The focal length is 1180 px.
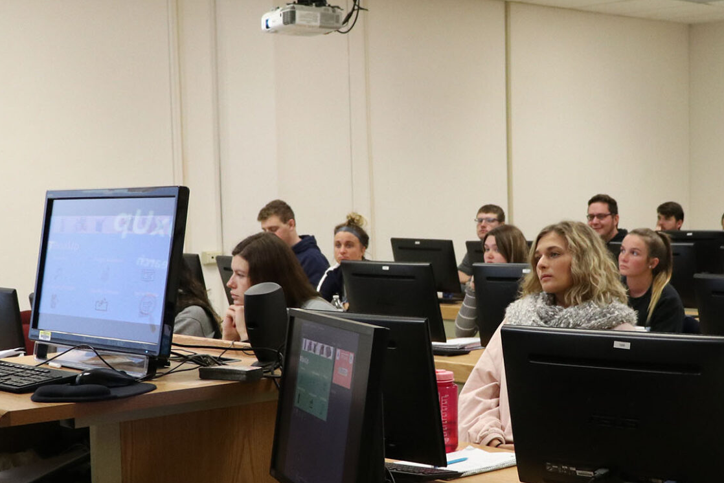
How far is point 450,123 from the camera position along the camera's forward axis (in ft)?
31.8

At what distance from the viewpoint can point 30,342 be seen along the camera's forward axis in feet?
13.2

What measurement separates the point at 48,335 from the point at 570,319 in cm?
168

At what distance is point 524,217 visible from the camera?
1025 centimetres

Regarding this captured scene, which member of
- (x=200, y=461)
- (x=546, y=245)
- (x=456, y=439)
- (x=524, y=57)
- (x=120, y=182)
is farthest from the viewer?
(x=524, y=57)

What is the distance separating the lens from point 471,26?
983 centimetres

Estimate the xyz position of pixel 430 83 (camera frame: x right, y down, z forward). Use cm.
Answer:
(56, -128, 956)

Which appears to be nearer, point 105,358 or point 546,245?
point 105,358

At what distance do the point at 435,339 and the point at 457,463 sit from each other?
7.64 feet

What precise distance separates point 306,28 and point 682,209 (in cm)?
556

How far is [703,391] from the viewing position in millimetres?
2073

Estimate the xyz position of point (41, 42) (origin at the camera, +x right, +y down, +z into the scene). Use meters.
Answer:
(-1.95, -1.21, 7.46)

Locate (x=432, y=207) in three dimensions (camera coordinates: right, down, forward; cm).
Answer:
(58, -28, 960)

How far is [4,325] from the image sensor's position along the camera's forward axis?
11.8ft

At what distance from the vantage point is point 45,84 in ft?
24.6

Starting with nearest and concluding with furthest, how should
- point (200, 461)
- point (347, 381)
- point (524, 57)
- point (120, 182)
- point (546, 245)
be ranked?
point (347, 381) → point (200, 461) → point (546, 245) → point (120, 182) → point (524, 57)

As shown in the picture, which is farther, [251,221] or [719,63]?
[719,63]

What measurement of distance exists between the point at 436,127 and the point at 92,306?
718cm

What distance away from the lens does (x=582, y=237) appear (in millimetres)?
3821

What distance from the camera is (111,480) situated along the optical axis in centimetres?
243

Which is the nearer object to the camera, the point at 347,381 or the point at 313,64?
the point at 347,381

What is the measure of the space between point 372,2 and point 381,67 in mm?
496

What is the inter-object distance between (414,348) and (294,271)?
1.38 m
